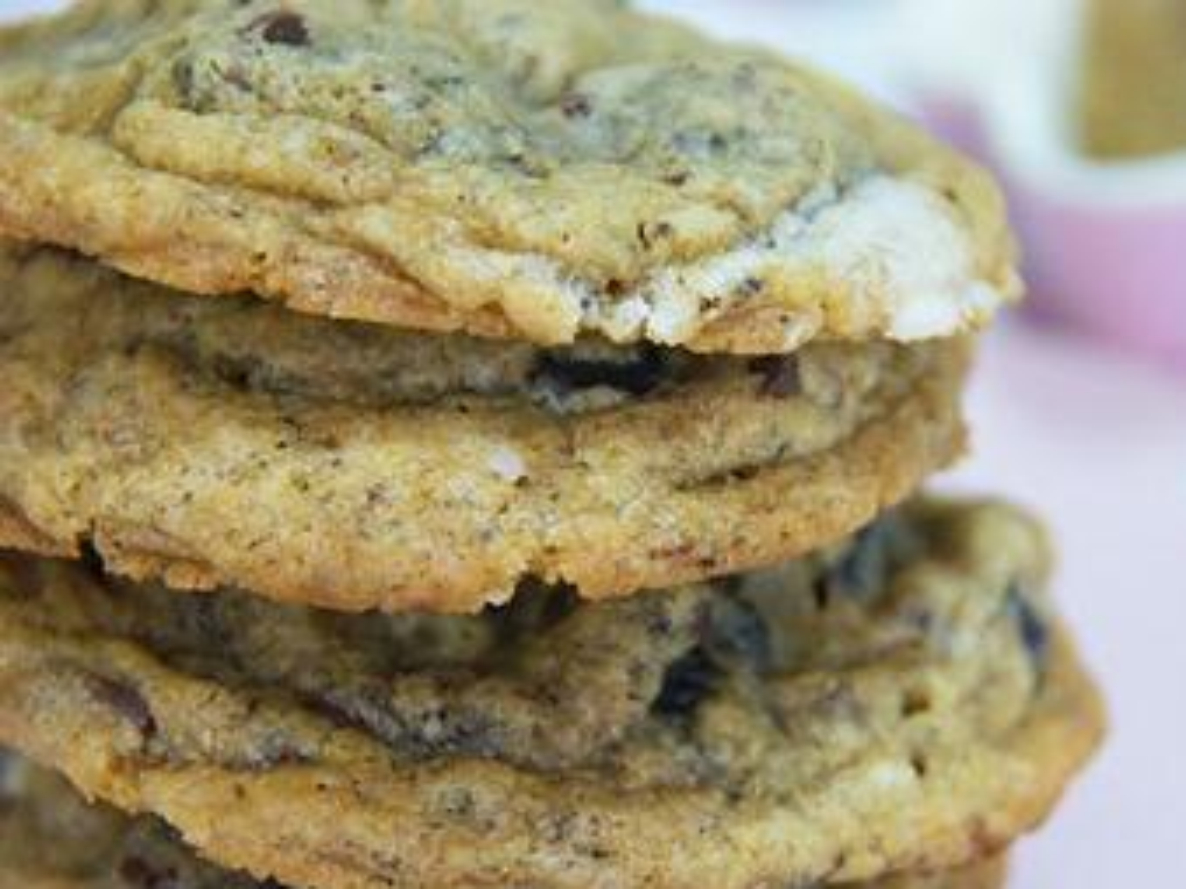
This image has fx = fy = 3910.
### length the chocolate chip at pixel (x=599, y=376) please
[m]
about 0.010 meters

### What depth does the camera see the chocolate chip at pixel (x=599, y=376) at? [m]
about 0.278 meters

